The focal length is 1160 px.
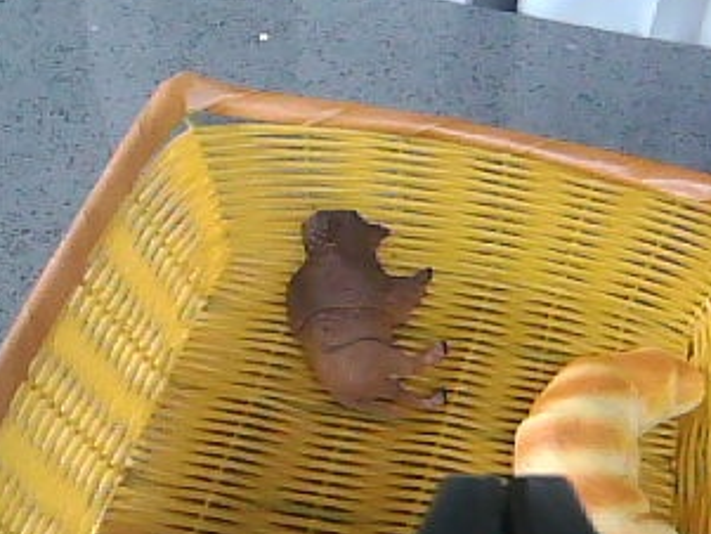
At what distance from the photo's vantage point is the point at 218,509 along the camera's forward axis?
44.9cm

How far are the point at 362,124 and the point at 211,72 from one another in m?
0.149

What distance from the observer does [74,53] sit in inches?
24.80

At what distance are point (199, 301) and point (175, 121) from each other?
76 mm

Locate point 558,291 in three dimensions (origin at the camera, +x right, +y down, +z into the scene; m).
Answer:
(0.091, 0.011, 0.518)

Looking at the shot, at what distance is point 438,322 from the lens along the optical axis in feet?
1.662

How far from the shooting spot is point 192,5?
65.9 cm

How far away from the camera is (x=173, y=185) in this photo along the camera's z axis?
49.7 cm

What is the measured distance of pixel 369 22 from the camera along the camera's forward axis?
653 mm

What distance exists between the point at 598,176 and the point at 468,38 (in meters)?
0.180

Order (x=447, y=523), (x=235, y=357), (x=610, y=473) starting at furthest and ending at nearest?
(x=235, y=357), (x=610, y=473), (x=447, y=523)

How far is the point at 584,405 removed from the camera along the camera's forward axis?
0.438 metres

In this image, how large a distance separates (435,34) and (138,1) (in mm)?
162

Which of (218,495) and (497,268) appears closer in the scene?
(218,495)

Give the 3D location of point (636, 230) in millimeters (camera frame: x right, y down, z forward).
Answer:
(123, -16, 502)

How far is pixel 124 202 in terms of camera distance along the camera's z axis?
1.547ft

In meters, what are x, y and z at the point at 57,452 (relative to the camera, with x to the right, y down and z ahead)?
(-0.102, 0.065, 0.423)

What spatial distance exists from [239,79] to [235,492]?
0.249 metres

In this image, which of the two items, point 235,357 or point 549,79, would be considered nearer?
point 235,357

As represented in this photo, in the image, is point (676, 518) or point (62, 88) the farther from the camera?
point (62, 88)

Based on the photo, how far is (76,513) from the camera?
16.89 inches

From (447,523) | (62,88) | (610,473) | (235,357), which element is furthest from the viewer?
(62,88)

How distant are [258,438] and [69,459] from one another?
2.93 inches
